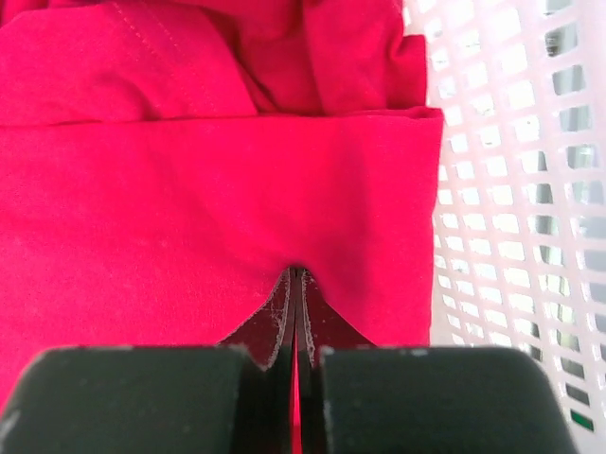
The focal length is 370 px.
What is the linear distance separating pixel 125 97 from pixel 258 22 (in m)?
0.063

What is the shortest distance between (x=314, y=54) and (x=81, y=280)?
136 mm

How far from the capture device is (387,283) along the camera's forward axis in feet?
0.510

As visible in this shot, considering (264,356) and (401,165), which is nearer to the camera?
(264,356)

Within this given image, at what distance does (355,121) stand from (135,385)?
0.133 meters

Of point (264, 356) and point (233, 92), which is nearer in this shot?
point (264, 356)

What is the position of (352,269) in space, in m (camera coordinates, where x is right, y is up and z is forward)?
(0.022, -0.017, 0.156)

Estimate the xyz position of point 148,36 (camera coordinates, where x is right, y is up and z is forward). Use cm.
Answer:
(-6.1, 7.6, 14.6)

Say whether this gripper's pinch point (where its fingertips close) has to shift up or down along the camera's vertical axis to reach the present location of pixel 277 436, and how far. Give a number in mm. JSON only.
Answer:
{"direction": "down", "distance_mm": 17}

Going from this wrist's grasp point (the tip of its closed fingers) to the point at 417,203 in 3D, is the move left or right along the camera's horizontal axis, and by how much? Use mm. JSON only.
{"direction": "right", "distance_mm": 49}

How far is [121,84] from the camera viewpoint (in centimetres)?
14.9

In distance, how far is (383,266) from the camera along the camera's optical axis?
154 millimetres

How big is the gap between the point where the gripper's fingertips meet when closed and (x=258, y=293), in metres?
0.022

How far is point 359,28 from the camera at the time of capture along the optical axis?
0.483ft

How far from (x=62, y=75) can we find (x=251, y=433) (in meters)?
0.160

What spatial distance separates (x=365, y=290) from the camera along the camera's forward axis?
0.513 ft

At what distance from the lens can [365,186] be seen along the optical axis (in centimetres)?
15.0

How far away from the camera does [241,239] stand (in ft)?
0.516

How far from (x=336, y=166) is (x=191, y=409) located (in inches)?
5.11

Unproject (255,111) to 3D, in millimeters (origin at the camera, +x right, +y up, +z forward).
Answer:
(-19, 49, 155)

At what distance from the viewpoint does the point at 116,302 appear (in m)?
0.157

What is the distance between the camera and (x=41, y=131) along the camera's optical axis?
0.485ft

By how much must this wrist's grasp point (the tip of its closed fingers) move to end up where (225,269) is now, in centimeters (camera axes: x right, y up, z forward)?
(-3.0, 0.3, 1.0)

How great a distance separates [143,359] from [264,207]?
0.123 m
